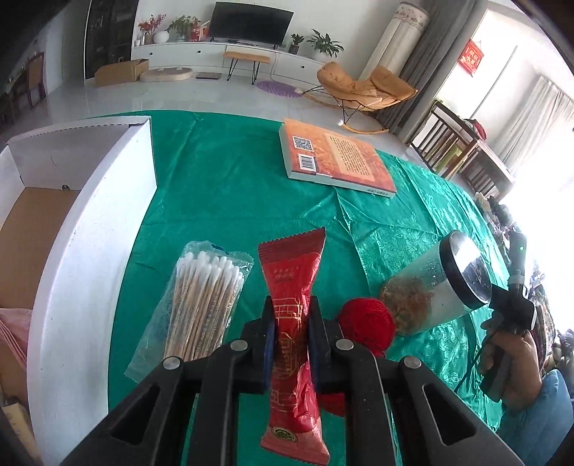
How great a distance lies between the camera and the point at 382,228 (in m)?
0.321

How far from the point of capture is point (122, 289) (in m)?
0.167

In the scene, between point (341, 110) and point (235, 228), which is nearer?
point (235, 228)

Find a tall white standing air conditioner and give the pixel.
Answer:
[398,36]

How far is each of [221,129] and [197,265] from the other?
0.908 feet

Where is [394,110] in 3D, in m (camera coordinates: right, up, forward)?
(1.185, 1.541, 1.953)

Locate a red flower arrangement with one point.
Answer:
(150, 25)

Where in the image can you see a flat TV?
(250, 21)

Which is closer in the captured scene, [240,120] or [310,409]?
[310,409]

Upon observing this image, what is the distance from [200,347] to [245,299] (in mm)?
66

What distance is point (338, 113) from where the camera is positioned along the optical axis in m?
1.894

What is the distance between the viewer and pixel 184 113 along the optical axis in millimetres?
341

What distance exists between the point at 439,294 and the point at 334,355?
163mm

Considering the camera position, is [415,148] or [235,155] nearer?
[235,155]

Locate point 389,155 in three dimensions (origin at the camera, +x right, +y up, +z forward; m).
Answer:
(0.253, 0.230, 0.487)

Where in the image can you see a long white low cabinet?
[201,53]

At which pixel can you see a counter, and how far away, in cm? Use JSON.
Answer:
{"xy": [229, 186], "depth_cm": 27.4}

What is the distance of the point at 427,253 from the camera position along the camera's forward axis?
0.202 metres

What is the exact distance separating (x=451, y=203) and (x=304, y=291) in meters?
0.604

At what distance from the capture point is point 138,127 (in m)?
0.148

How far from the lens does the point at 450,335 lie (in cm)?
24.9

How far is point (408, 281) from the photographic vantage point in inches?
8.54
